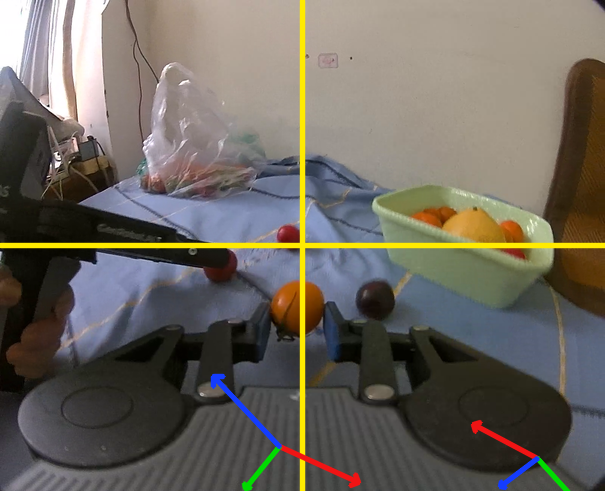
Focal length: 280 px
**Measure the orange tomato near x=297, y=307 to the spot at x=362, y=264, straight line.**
Around 0.134 metres, point to point.

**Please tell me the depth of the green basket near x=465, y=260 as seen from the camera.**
It's 0.184 metres away.

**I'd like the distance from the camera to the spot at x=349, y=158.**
0.428 metres, roughly.

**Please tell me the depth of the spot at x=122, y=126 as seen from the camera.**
That's 0.623 metres.

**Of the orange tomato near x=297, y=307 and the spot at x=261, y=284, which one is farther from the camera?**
My answer is the spot at x=261, y=284.

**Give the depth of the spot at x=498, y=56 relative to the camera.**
0.222 metres.

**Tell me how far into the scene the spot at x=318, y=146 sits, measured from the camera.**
Maybe 0.453 metres.

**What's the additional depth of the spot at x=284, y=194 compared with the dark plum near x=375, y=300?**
By about 0.232 metres.

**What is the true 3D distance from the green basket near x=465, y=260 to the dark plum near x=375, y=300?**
Straight line: 0.078 metres.

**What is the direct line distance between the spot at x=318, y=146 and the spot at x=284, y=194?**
Looks like 0.112 metres.

